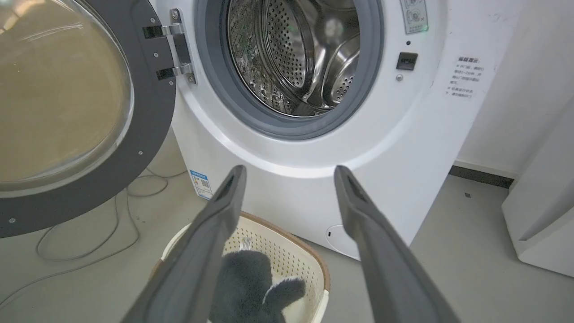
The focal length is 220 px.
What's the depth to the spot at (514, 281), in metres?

0.499

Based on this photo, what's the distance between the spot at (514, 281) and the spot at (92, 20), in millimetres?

1010

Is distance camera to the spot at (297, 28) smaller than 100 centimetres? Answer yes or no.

yes

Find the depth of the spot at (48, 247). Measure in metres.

0.606

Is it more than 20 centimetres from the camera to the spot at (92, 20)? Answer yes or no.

yes

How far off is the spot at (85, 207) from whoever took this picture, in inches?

15.7

